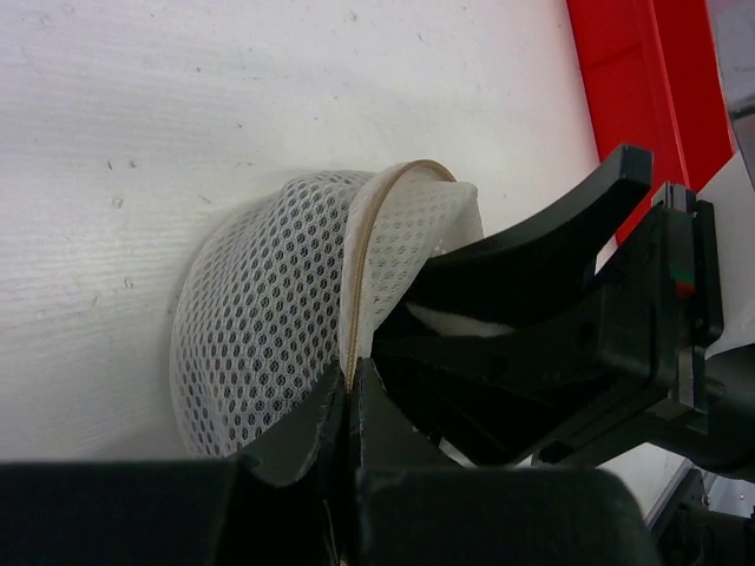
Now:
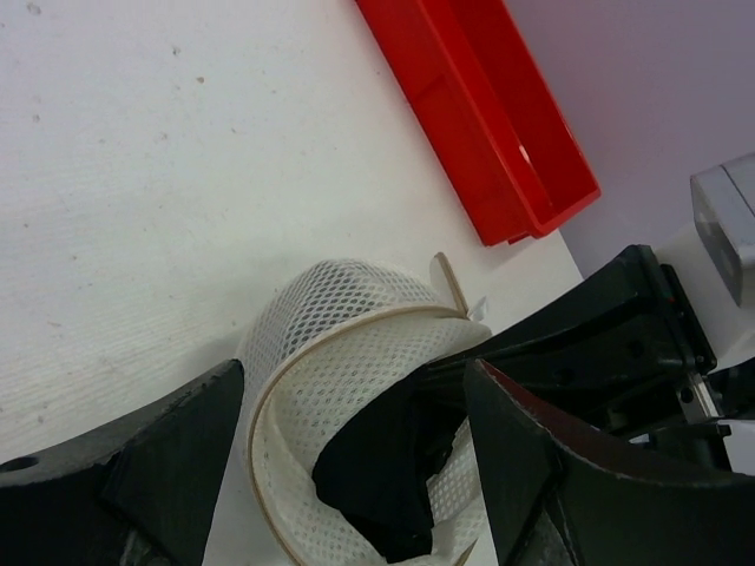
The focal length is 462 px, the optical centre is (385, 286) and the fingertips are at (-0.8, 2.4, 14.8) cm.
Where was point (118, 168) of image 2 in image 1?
[302, 36]
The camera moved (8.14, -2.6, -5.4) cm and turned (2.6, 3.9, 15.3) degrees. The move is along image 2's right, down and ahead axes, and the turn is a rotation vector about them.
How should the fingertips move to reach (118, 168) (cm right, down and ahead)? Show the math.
Same point in image 1: (302, 36)
Lens distortion: small
Without the rotation = (302, 36) rotated by (-2.6, -3.9, -15.3) degrees = (211, 92)
Parallax in x = 211 − 118 = 93 px
Pixels from centre = 211 − 385 = -174 px
Depth = (focal length × move right − pixels from centre × move ahead) / parallax = (462 × 8.14 − (-174) × (-5.4)) / 93 = (3760.68 − 939.6) / 93 = 2821.08 / 93 = 30.3 cm
Right of the camera ≈ -17.7 cm
Down from the camera ≈ -7.9 cm
Offset = (right, down, depth) − fingertips = (-17.7, -7.9, 30.3) − (-0.8, 2.4, 14.8) = (-16.9, -10.3, 15.5) cm
If I closed now, would that point be between the fingertips? no
